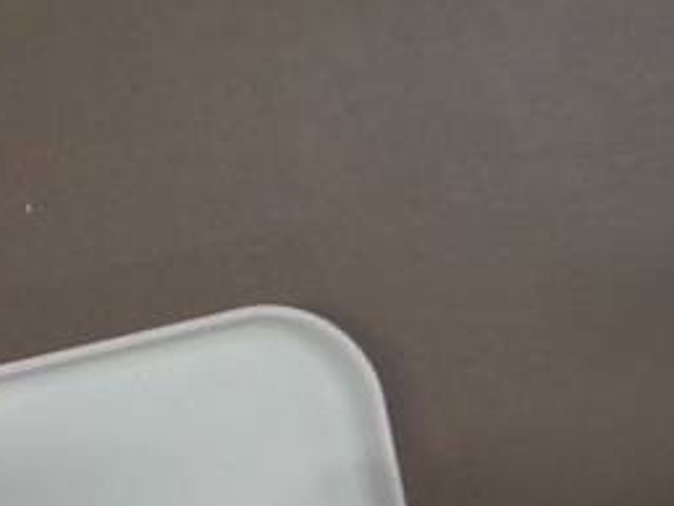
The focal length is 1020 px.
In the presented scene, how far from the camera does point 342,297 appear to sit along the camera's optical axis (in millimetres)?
302

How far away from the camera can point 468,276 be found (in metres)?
0.31

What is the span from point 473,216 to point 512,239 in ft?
0.04

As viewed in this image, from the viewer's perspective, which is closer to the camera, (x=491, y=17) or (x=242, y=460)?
(x=242, y=460)

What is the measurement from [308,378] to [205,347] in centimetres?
3.1

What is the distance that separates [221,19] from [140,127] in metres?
0.04

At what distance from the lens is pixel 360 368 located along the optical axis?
29.6 centimetres

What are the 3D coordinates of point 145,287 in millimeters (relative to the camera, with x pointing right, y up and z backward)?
(-55, -10, -290)

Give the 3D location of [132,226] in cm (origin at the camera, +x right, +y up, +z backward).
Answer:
(-5.9, 0.8, -29.0)

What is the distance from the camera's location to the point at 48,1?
0.29 meters

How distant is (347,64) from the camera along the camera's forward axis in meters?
0.30

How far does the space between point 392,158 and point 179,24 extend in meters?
0.07

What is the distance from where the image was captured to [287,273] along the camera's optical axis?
29.9 centimetres

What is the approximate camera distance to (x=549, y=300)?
1.034ft

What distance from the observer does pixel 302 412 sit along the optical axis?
296 millimetres

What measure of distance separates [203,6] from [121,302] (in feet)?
0.28

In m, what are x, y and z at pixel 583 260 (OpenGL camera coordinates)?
(0.072, -0.003, -0.318)

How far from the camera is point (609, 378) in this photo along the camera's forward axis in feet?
1.04

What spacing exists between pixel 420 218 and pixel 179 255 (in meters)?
0.07
